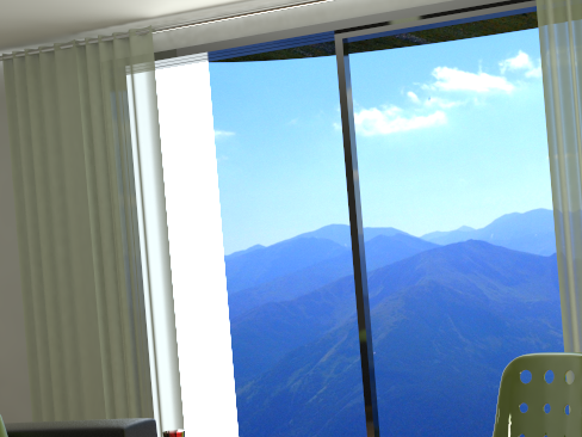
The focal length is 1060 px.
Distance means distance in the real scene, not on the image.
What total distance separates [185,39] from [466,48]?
6289 millimetres

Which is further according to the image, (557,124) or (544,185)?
(544,185)

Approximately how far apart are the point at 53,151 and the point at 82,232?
0.52 meters

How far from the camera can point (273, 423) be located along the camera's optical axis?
1178 centimetres

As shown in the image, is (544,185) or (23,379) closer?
(23,379)

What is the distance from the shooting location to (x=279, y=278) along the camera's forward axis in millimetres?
11925

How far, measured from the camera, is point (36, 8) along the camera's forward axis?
569 cm

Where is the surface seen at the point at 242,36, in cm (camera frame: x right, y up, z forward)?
(-27, 101, 602)

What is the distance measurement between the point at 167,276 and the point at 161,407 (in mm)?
745

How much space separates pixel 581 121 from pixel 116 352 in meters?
2.86

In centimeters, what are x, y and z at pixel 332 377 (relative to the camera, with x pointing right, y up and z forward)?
(47, -180, 1187)

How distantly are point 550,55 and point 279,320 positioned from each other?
6989mm

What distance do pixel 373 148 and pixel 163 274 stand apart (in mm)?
6324

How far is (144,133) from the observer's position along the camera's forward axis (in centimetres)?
606

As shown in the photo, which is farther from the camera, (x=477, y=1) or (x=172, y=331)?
(x=172, y=331)

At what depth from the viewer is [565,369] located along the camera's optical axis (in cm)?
344

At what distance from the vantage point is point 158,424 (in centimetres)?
600

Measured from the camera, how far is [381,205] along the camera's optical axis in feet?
39.2

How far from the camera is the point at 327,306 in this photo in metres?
11.9

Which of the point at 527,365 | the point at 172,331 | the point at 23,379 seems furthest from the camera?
the point at 23,379

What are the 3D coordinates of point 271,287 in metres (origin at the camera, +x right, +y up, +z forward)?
(-0.22, -0.78, 11.90)

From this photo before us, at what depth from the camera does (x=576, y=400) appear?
337cm

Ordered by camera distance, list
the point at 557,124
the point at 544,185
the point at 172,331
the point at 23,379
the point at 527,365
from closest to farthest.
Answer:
1. the point at 527,365
2. the point at 557,124
3. the point at 172,331
4. the point at 23,379
5. the point at 544,185
